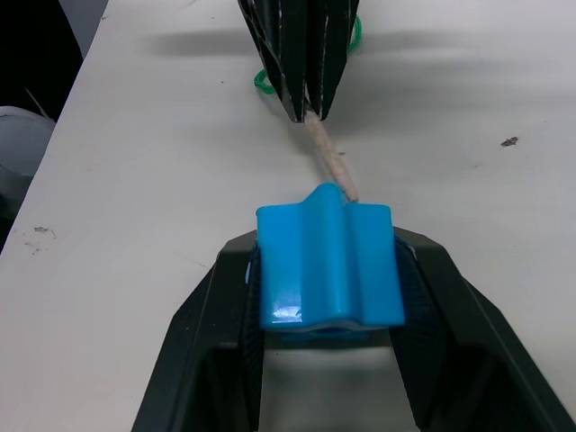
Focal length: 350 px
How far off is the point at column 366, row 301 from whoever took this picture?
A. 5 centimeters B. 11 centimeters C. 7 centimeters D. 17 centimeters
-> C
3.4 centimeters: is the point at column 346, row 238 farther than that from the camera?
A. Yes B. No
-> A
Of the point at column 516, row 250 and the point at column 418, row 247, which sits deeper in the scene?
A. the point at column 516, row 250 B. the point at column 418, row 247
-> A
what is distance between the point at column 5, row 268 and the point at column 418, row 247
A. 103 centimeters B. 23 centimeters C. 11 centimeters D. 49 centimeters
-> C
what is distance of the point at column 56, row 386 to the camera
A. 1 centimeter B. 4 centimeters C. 2 centimeters D. 8 centimeters
-> D
From this vantage point, how far off is the point at column 186, row 227?
A. 10 centimeters B. 21 centimeters
-> A
